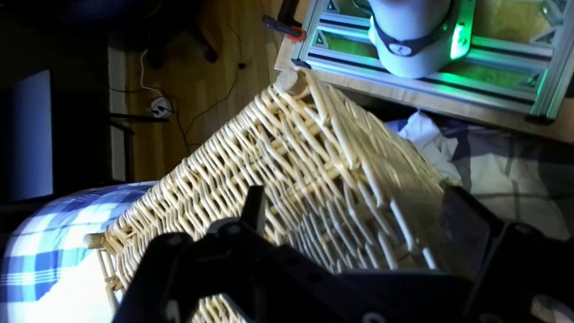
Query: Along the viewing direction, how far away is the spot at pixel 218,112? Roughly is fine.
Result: Approximately 176 cm
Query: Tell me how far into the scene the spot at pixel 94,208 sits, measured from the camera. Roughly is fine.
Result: Approximately 116 cm
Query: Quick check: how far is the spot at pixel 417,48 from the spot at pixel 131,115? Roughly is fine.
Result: Approximately 170 cm
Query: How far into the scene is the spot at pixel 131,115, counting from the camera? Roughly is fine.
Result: Approximately 183 cm
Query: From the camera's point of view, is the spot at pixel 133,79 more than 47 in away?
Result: Yes
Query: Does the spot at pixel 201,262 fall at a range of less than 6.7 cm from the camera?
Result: No
